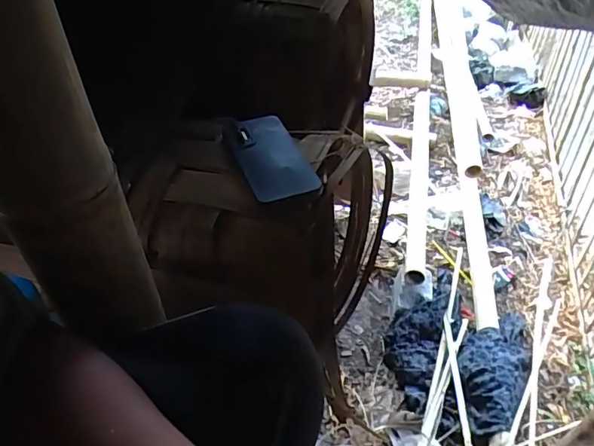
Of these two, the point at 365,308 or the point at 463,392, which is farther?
the point at 365,308

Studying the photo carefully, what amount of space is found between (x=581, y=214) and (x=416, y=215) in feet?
2.221

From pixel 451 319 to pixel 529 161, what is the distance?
139.8cm

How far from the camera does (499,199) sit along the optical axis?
2259mm

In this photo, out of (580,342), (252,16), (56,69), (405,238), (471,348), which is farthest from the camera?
(405,238)

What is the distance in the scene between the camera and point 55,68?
27.4 centimetres

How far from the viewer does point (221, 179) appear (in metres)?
0.583

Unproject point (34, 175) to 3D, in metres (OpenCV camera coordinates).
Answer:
(-0.159, -0.029, 0.298)

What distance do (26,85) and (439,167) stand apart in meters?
2.366

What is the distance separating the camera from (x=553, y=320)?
5.452 feet

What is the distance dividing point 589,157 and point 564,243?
1.253 ft

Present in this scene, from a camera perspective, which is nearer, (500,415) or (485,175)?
(500,415)

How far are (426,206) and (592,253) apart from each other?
2.144 feet

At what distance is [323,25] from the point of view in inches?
33.09

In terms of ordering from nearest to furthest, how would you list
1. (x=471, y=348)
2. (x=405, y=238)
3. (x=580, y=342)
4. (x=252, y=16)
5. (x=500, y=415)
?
(x=252, y=16) < (x=500, y=415) < (x=471, y=348) < (x=580, y=342) < (x=405, y=238)

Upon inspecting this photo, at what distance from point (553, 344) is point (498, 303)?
227mm

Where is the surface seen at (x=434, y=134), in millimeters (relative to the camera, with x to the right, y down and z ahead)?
(772, -497, 2761)

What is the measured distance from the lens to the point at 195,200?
56.6 centimetres

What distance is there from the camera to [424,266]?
1.869 metres

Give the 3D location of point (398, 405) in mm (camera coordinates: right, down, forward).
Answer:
(284, 512, 1378)

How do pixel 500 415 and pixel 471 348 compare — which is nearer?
pixel 500 415

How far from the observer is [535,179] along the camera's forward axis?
8.144 ft

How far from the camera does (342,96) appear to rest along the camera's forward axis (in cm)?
111.2
